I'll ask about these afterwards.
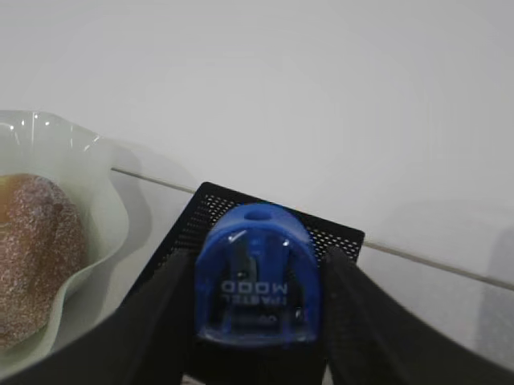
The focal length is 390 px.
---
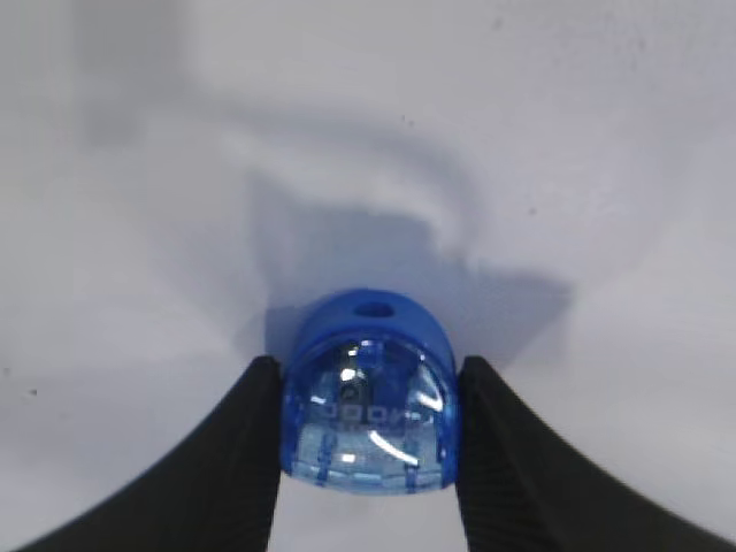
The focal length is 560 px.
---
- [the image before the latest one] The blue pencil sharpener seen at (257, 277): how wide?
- The true width of the blue pencil sharpener seen at (257, 277) is 3.4 cm.
